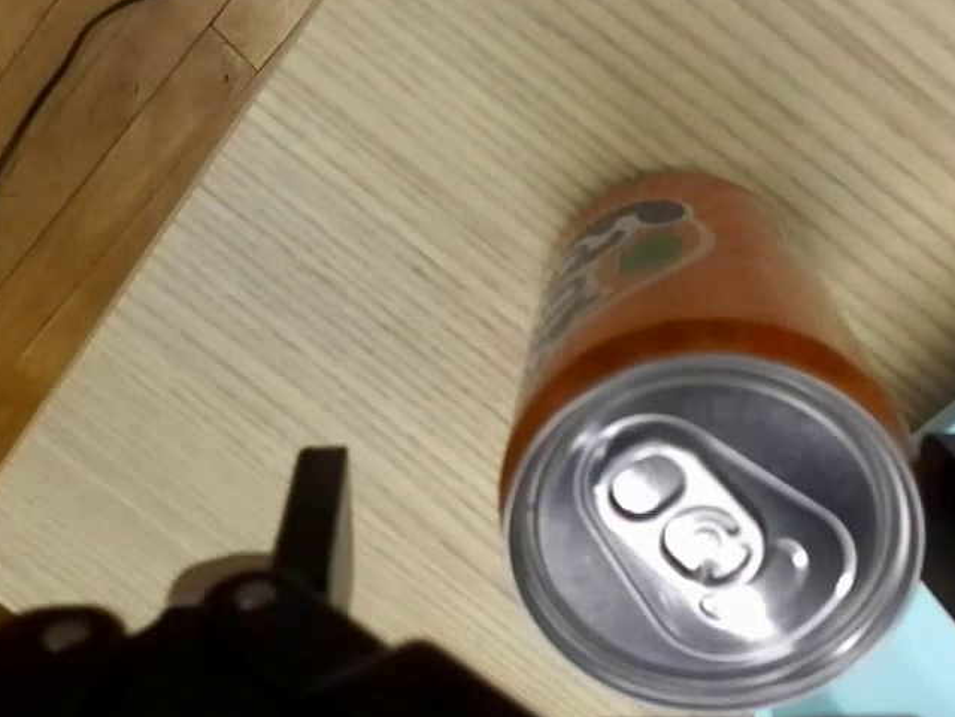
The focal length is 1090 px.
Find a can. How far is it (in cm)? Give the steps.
Position in the image: (708, 486)
Endpoints: (511, 561), (859, 352)
Apparent size = √((859 - 511)² + (561 - 352)²) = 406 px
Actual size ≈ 5.3 cm
Depth = focal length × actual size / apparent size = 1090 × 5.3 / 406 = 14.2 cm
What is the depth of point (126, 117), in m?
1.055
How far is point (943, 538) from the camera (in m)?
0.155
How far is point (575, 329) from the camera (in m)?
0.156
